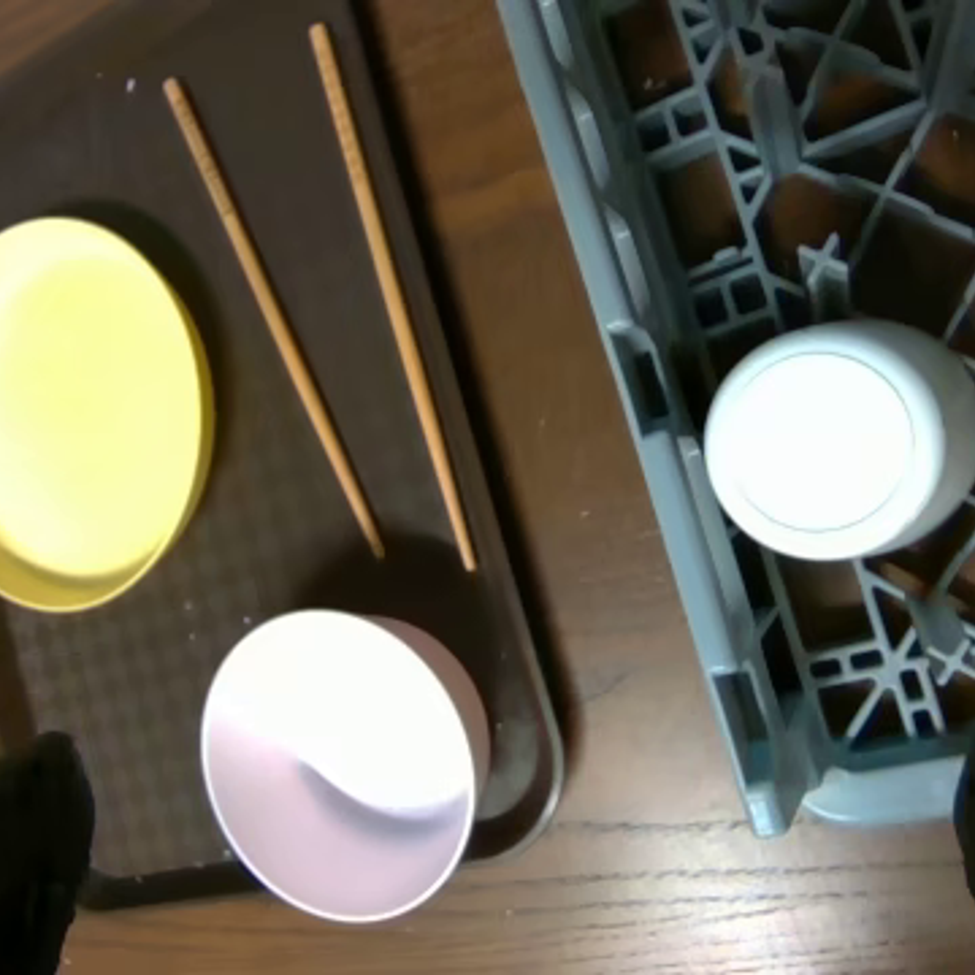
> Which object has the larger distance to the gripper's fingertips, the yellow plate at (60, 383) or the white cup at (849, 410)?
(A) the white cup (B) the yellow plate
(B) the yellow plate
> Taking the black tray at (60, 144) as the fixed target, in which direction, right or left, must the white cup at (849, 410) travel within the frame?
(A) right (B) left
(B) left
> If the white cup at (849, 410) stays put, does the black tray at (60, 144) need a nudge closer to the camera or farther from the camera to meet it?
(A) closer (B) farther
(A) closer
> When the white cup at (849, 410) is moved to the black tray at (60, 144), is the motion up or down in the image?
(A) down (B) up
(B) up
